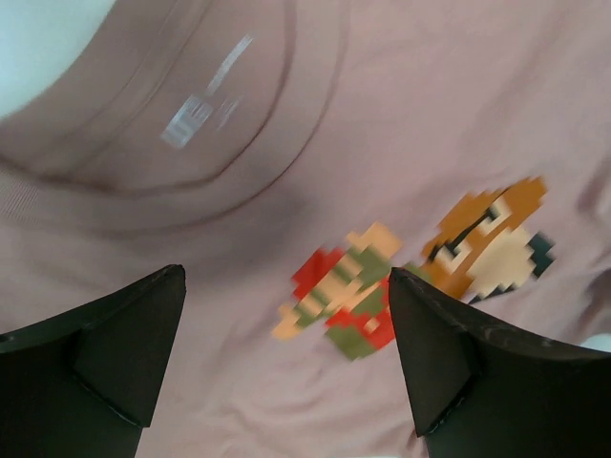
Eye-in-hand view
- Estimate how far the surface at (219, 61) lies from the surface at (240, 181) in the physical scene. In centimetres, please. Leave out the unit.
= 5.6
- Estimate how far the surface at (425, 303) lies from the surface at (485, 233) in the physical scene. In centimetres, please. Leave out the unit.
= 17.5
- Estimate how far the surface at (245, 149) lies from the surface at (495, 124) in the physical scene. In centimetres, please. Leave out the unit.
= 13.9
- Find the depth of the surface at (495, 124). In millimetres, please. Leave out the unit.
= 206
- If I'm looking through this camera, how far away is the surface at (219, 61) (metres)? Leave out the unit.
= 0.155
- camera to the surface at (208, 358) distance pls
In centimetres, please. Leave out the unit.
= 25.1
